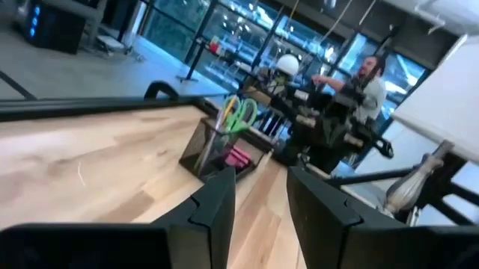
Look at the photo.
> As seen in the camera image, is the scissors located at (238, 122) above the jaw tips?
Yes.
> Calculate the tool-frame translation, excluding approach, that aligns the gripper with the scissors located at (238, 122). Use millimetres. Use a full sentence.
The sideways and vertical offset from the gripper's axis to the scissors located at (238, 122) is 17 millimetres left and 91 millimetres down.
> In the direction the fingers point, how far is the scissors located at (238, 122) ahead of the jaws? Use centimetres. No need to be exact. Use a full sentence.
The gripper's remaining advance to be level with the scissors located at (238, 122) is 39 centimetres.
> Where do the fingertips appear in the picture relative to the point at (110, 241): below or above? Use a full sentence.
The fingertips appear above the point at (110, 241) in the picture.
